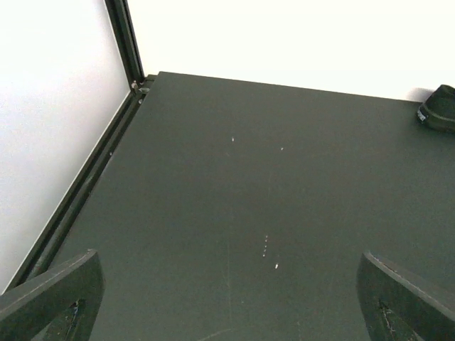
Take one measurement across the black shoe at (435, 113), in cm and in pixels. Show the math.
Physical span: about 6.8 cm
Opposite edges: (435, 91), (435, 128)
Span in the image = 128 - 91 = 37 px
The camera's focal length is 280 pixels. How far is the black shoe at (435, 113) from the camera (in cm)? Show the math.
Distance from the camera = focal length * physical span / span in the image = 280 * 6.8 / 37 = 51.5 cm
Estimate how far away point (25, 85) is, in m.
0.356
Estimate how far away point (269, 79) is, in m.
0.586
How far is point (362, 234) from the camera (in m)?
0.380
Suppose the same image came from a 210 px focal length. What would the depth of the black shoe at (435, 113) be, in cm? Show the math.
Distance from the camera = focal length * physical span / span in the image = 210 * 6.8 / 37 = 38.6 cm
